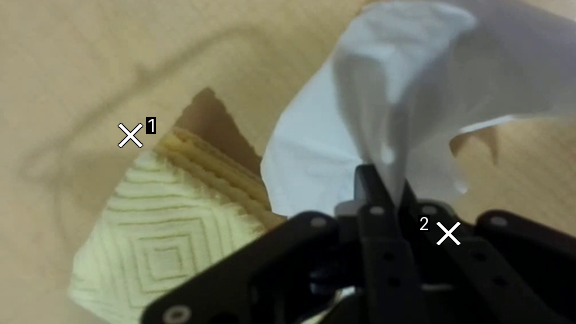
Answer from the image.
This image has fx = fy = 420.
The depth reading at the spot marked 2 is 4.5 in.
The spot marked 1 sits 13.6 in from the camera.
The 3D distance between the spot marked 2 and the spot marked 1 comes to 11.4 in.
